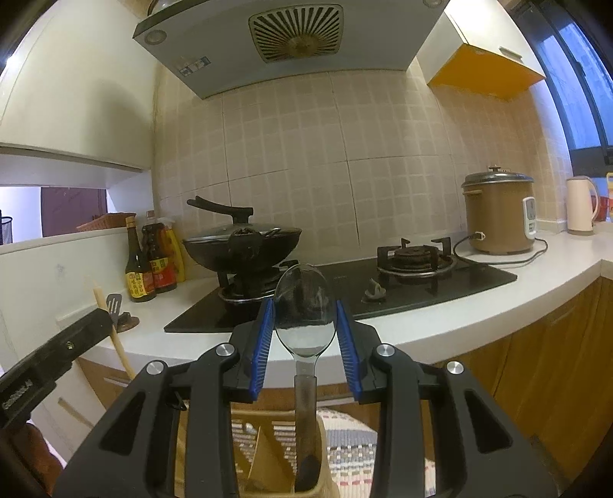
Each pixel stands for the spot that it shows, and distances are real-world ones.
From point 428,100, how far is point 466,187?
0.45 metres

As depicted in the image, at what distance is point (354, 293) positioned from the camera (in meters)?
0.47

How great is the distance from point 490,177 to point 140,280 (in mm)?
1085

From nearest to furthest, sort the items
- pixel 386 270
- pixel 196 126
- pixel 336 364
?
pixel 336 364 < pixel 386 270 < pixel 196 126

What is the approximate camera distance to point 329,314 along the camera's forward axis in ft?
0.37

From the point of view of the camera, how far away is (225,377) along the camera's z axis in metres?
0.07

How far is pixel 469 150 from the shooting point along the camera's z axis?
29.85 inches

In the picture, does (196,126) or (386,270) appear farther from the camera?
(196,126)

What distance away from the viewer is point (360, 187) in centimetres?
81.5

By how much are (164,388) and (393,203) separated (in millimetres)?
871

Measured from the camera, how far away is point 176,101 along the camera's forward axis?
79.2 centimetres

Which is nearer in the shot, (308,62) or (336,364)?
(336,364)

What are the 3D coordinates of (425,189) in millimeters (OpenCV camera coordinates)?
(457, -232, 799)

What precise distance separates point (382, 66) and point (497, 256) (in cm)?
83.2

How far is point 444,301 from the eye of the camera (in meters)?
0.34

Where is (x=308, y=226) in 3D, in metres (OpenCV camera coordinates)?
(0.012, -0.081, 0.845)

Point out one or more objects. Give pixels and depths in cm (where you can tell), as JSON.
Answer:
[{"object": "spoon", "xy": [302, 302], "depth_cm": 11.5}, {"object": "striped rug", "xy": [356, 452]}]

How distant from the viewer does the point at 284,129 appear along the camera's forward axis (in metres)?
0.80
